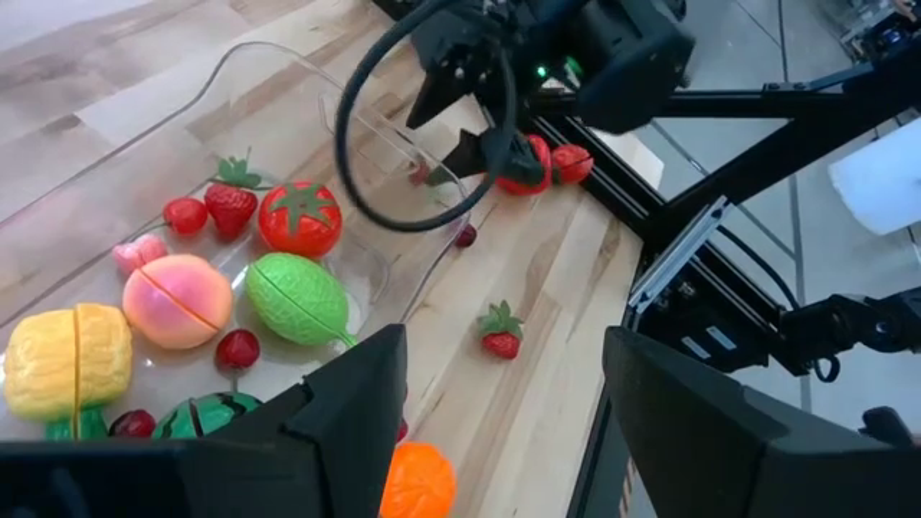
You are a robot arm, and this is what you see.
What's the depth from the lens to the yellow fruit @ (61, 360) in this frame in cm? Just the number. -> 21.1
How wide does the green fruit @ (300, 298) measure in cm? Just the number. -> 5.8
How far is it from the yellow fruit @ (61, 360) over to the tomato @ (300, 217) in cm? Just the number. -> 14.0
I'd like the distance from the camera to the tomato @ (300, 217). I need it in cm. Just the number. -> 30.0
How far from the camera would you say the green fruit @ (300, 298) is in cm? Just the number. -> 28.0
